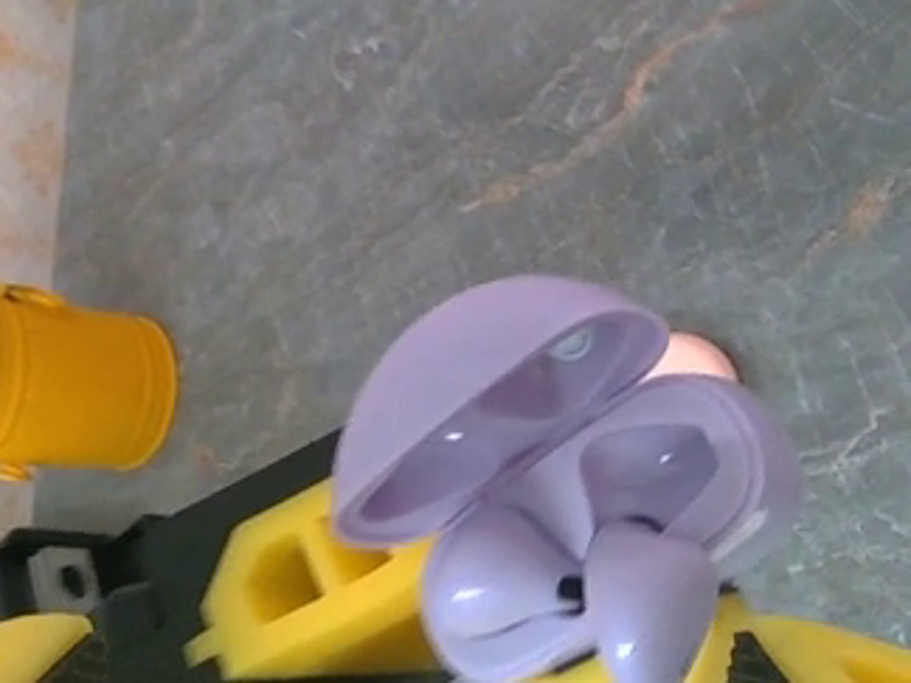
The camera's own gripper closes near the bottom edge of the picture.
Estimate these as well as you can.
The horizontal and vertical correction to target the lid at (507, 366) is 10 mm right and 10 mm up.
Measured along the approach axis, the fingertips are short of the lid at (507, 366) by 33 mm.
